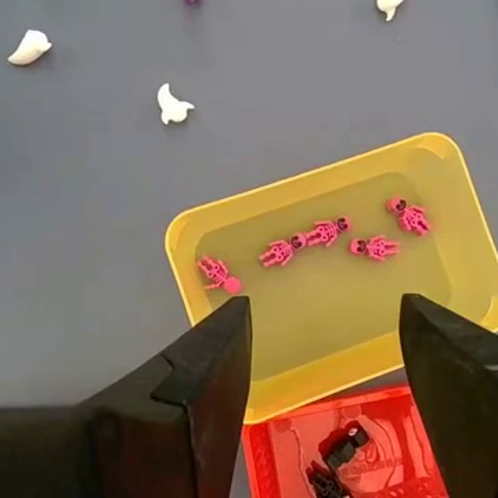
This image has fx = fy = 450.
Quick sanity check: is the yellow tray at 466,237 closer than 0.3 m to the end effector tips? Yes
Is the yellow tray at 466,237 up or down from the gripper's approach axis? Down
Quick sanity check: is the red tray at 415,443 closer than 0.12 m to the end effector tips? No
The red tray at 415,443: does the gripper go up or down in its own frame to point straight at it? Down
